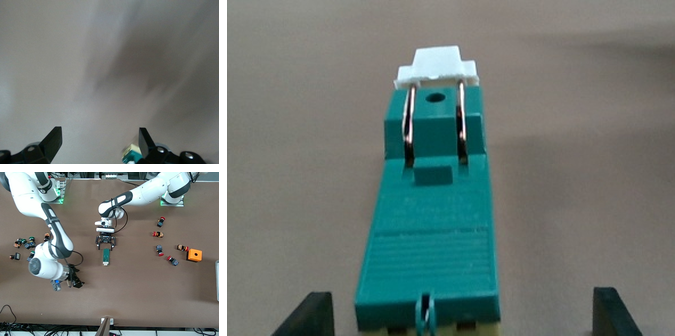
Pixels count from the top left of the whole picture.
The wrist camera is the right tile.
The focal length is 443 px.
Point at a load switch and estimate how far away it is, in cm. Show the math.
Position in the image: (431, 218)
Opposite edges: (376, 206), (492, 198)
Span in pixels = sqrt((492 - 376)^2 + (206 - 198)^2) = 116 px
True span ≈ 4.1 cm
Depth = focal length * true span / span in pixels = 443 * 4.1 / 116 = 15.7 cm
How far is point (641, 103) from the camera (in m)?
0.274
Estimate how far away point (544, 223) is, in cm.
18.8
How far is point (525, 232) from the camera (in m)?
0.184
